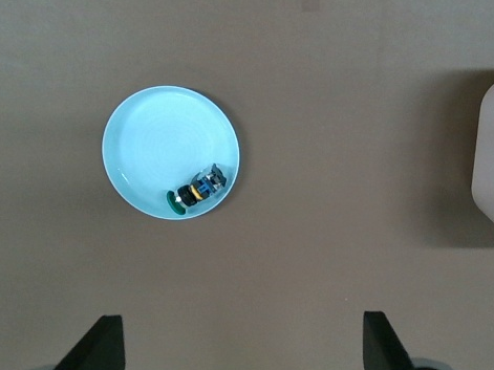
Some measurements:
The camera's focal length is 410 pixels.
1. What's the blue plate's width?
18.4 cm
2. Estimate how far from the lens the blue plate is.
55.6 cm
